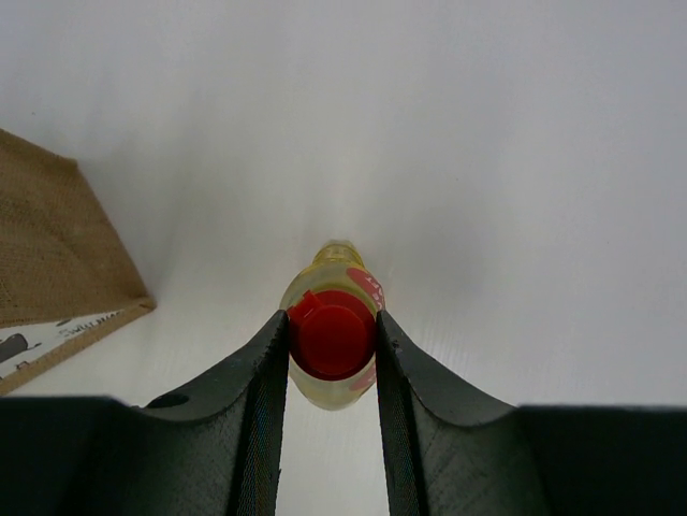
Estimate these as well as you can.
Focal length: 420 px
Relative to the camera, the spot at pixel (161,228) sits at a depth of 13.4 inches.
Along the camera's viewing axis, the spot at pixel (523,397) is 13.2 inches out.
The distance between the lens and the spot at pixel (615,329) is 13.4 inches.
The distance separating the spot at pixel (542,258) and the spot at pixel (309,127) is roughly 8.7 inches.
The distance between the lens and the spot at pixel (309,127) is 13.8 inches.
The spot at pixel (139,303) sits 12.5 inches from the camera.
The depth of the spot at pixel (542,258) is 13.6 inches.
